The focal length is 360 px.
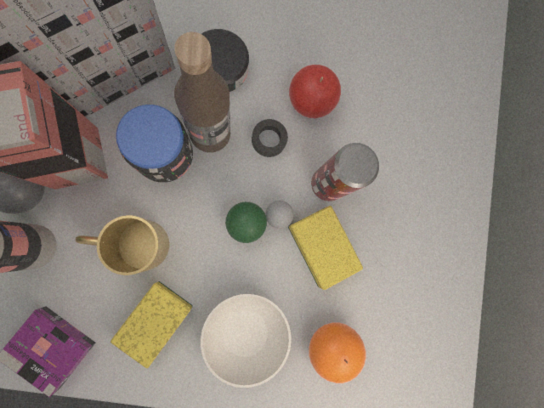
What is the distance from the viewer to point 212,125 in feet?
1.37

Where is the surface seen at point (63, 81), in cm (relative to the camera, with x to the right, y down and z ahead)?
(-24.3, -14.3, 42.2)

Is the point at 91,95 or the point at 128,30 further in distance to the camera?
the point at 91,95

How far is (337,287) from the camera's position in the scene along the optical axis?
52.8cm

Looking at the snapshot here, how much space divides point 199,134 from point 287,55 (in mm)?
216

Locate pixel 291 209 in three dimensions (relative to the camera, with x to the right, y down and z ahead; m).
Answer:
(0.026, 0.008, 0.502)

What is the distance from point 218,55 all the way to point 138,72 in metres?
0.11

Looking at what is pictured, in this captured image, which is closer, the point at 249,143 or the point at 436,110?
the point at 249,143

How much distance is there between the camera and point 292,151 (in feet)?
1.79

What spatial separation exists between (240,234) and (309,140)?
18.3 cm

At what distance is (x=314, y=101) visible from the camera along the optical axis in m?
0.49

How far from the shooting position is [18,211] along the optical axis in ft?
1.50

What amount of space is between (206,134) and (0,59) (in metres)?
0.21

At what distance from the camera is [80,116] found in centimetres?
45.4

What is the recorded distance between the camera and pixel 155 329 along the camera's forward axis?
1.541 feet

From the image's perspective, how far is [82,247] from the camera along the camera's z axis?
19.59 inches

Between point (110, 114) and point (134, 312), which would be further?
point (110, 114)
